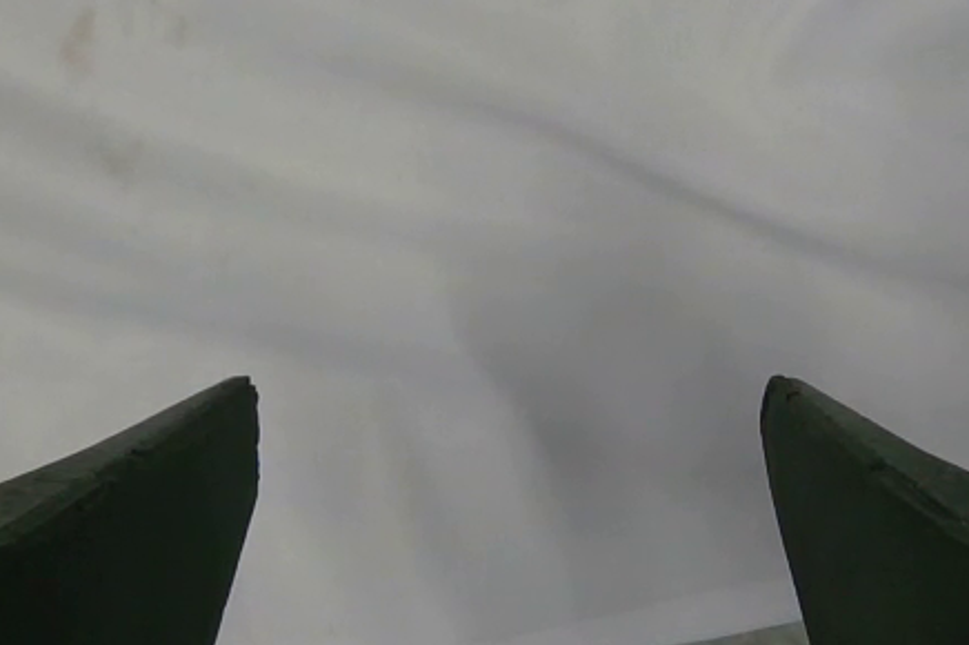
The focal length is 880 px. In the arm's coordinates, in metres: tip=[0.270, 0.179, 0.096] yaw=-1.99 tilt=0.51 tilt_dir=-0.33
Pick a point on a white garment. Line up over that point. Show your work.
White garment: at (510, 110)
Spot straight below the gripper: (538, 248)
Offset right in the image ≈ -0.007 m
Offset up in the image ≈ 0.035 m
Image right, in the arm's axes = (cos(yaw), sin(yaw)) = (cos(-1.99), sin(-1.99)) = (-0.407, -0.913)
Image up, in the arm's axes = (-sin(yaw), cos(yaw)) = (0.913, -0.407)
Move = offset right · image right + offset up · image up = -0.007 · (-0.407, -0.913) + 0.035 · (0.913, -0.407) = (0.035, -0.008) m
Goal = tip + move = (0.270, 0.179) + (0.035, -0.008) = (0.305, 0.171) m
Distance to move = √(0.035² + (-0.008)²) = 0.036 m
Already lined up (within 0.02 m)? 0.036 ≥ 0.02, so no
